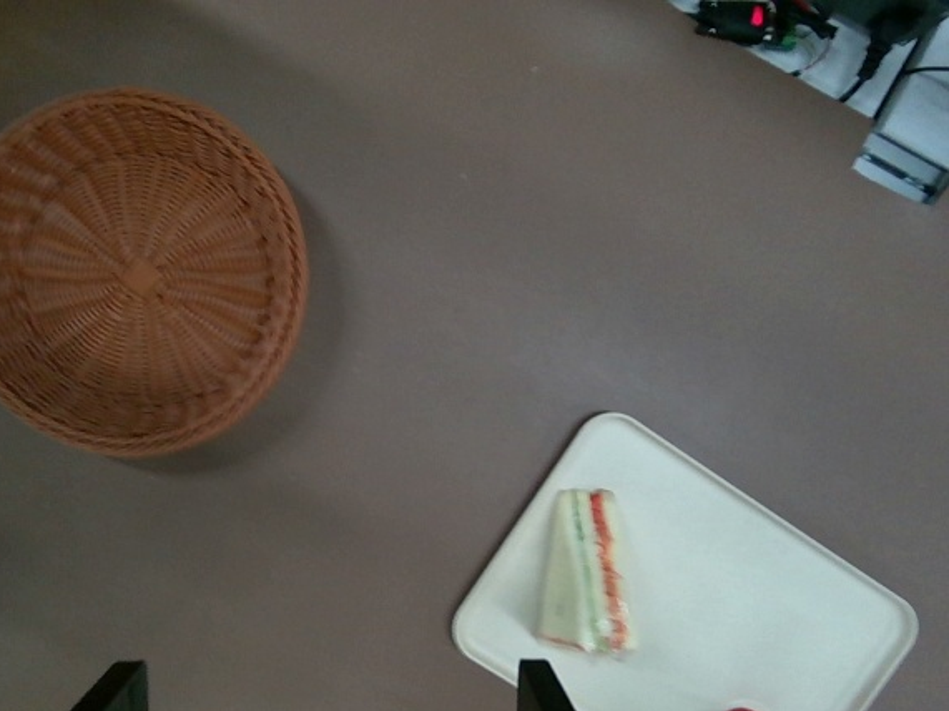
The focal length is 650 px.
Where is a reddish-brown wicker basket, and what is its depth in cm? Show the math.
Position in the image: (127, 250)
Edges: (126, 90), (126, 456)
Apparent span = 456 - 90 = 366 px
True span ~ 29.1 cm
Distance = focal length * true span / apparent span = 650 * 29.1 / 366 = 51.7 cm
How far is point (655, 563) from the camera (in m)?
0.595
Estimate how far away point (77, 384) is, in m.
0.559
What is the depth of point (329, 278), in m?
0.573
